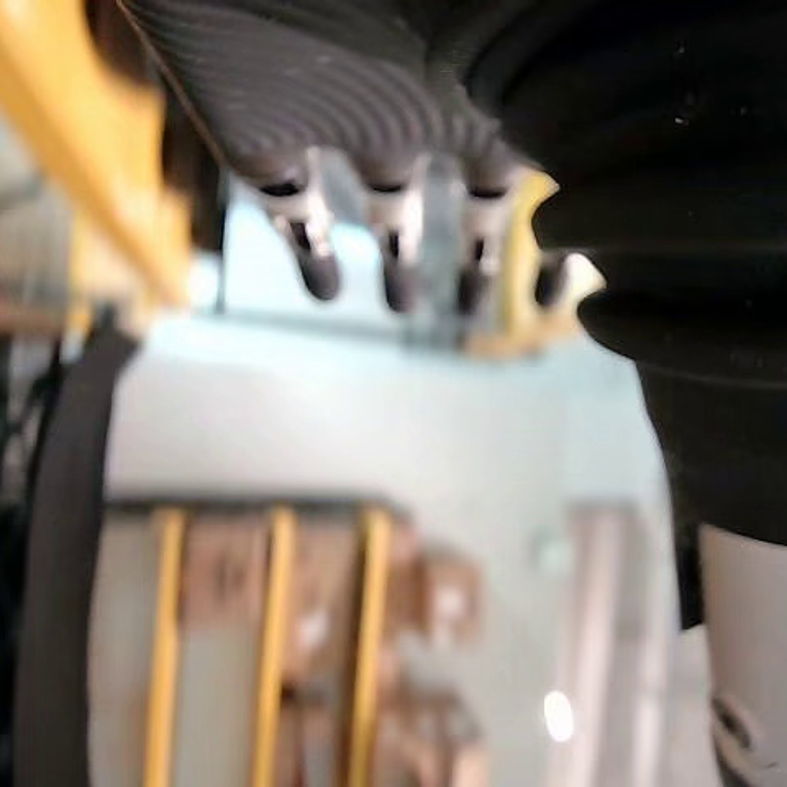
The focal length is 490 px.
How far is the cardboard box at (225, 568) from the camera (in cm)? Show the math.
Physical span: about 25.9 cm
Endpoints: (225, 517), (225, 625)
Apparent span = 625 - 517 = 108 px
Depth = focal length * physical span / apparent span = 490 * 25.9 / 108 = 117.5 cm
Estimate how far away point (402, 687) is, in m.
1.432
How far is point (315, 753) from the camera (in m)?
1.262
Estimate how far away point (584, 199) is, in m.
0.063
